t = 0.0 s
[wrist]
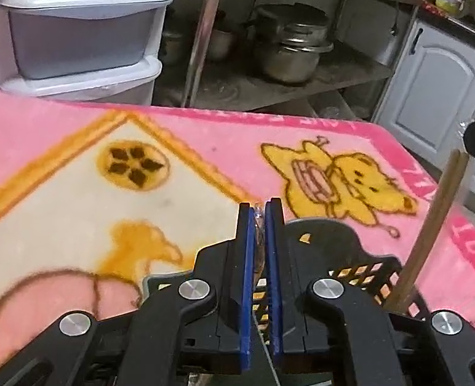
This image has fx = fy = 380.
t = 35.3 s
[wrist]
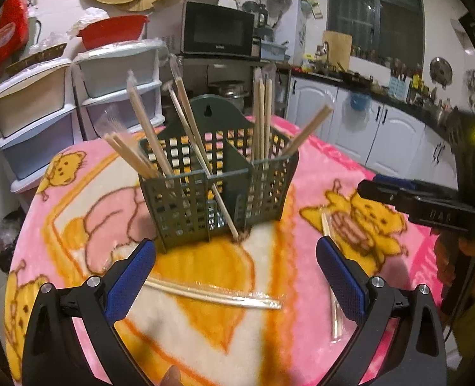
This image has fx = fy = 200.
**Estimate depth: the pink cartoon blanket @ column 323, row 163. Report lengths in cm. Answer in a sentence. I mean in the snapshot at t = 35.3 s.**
The camera sees the pink cartoon blanket @ column 323, row 163 at a depth of 43.7 centimeters.

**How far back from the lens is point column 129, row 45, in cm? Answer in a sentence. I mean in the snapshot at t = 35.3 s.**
Measured from the camera, point column 129, row 45 is 44.2 centimeters away.

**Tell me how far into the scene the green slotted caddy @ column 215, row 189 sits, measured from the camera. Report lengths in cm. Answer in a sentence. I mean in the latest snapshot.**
The z-distance from the camera to the green slotted caddy @ column 215, row 189 is 21.2 centimeters.

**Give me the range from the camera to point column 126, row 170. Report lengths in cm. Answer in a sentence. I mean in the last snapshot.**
As far as I can tell, point column 126, row 170 is 36.2 centimeters from the camera.

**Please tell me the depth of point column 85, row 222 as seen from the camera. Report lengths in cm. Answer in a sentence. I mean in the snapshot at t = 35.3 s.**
The distance from the camera to point column 85, row 222 comes out to 24.2 centimeters.

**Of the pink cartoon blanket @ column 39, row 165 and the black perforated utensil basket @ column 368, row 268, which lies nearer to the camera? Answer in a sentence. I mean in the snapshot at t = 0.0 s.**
Between the black perforated utensil basket @ column 368, row 268 and the pink cartoon blanket @ column 39, row 165, the nearer to the camera turns out to be the black perforated utensil basket.

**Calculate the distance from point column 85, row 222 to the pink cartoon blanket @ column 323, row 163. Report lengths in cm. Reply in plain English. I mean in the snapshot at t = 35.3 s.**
Straight-line distance, point column 85, row 222 to the pink cartoon blanket @ column 323, row 163: 50.3 centimeters.

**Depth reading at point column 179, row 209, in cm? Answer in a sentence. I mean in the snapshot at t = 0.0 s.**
In camera coordinates, point column 179, row 209 has a depth of 41.3 centimeters.

